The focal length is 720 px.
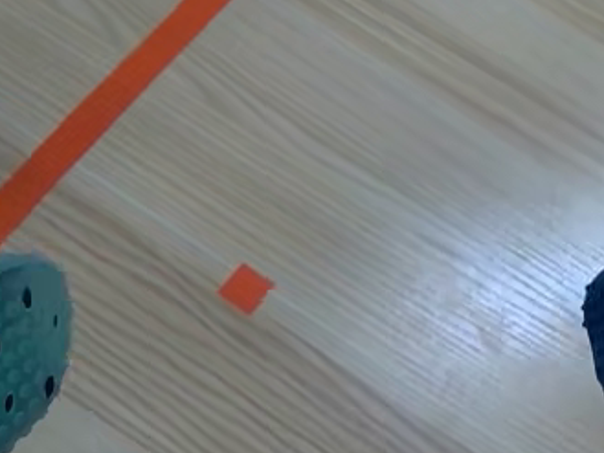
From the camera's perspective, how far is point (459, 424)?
0.337 metres

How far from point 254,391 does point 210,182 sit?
11.0 cm

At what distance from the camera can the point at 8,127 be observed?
38.2cm

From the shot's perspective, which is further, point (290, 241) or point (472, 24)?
point (472, 24)

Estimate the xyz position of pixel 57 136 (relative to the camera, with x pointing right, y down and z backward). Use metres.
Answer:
(-0.121, -0.045, -0.382)

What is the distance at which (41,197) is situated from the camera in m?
0.369

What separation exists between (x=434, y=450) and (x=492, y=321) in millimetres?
71

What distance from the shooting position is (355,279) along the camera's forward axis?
0.362 metres

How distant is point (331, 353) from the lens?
0.348 m

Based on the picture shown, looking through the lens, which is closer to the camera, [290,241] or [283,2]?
[290,241]

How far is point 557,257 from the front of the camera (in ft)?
1.213

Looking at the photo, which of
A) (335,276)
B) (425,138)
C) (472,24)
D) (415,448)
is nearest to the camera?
(415,448)

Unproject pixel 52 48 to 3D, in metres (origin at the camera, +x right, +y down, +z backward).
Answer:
(-0.129, -0.093, -0.400)

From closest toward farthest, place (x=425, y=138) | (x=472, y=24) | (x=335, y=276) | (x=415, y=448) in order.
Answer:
(x=415, y=448)
(x=335, y=276)
(x=425, y=138)
(x=472, y=24)

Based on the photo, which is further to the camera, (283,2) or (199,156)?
(283,2)

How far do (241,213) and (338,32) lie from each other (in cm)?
12.5

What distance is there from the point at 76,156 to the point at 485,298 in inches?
8.60

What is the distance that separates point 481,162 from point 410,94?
5.6 cm

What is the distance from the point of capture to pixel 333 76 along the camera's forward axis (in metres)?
0.406

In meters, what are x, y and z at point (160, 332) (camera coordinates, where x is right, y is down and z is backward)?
(-0.066, 0.051, -0.347)

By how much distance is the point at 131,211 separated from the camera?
0.369m

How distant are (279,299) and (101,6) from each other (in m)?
0.191

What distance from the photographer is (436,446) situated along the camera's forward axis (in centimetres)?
33.3
